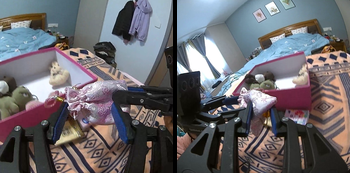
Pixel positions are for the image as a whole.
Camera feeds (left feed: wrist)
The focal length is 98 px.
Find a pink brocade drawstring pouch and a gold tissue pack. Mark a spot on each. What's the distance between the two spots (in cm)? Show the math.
Pink brocade drawstring pouch: at (94, 100), depth ≈ 11.5 cm
Gold tissue pack: at (69, 133), depth ≈ 19.4 cm
Offset in the image plane ≈ 11.2 cm
Depth offset = 19.4 - 11.5 = 7.9 cm
Total distance = √(offset in the image plane² + depth offset²) = √(11.2² + 7.9²) = 13.7 cm
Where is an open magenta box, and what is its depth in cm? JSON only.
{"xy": [26, 117], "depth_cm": 13.9}
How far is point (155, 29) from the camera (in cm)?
101.5
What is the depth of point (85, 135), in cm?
22.2
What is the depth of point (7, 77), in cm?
24.3
